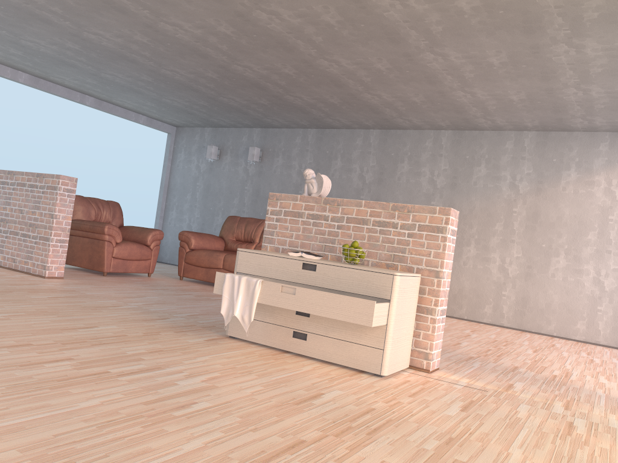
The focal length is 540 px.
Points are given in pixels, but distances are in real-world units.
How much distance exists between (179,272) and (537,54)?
488 centimetres

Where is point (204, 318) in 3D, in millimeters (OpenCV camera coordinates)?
(-839, 698, 4313)

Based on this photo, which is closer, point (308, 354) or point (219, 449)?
point (219, 449)

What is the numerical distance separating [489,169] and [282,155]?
3.22 meters

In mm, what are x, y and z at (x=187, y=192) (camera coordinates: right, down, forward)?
(-2131, -696, 9425)

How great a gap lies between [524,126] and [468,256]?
5.73ft

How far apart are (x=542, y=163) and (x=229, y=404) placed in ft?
18.4

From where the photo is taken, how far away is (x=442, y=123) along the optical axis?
6.90 meters

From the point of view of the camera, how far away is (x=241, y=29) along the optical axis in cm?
465

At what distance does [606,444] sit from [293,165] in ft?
21.3

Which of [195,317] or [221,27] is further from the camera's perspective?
[221,27]

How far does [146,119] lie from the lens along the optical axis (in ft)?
29.8

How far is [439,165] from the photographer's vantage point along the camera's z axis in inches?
284

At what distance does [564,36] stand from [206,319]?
3446 millimetres

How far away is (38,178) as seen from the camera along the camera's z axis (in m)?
5.58

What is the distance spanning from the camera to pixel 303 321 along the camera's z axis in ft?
11.0

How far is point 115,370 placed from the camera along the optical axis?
2498mm

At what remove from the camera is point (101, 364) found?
2565mm

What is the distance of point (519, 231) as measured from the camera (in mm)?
6632

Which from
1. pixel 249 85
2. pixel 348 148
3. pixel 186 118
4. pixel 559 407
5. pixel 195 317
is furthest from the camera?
pixel 186 118

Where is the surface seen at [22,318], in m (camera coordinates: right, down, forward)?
(-1.79, 0.55, 3.35)

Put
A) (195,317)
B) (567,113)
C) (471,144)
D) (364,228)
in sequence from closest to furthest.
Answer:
(364,228) → (195,317) → (567,113) → (471,144)

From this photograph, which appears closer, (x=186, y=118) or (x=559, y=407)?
(x=559, y=407)
